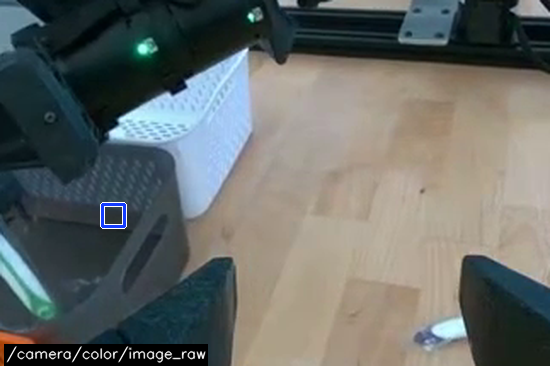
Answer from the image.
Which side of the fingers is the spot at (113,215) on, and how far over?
Left by 15.3 centimetres

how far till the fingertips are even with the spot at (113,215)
Approximately 30.0 centimetres

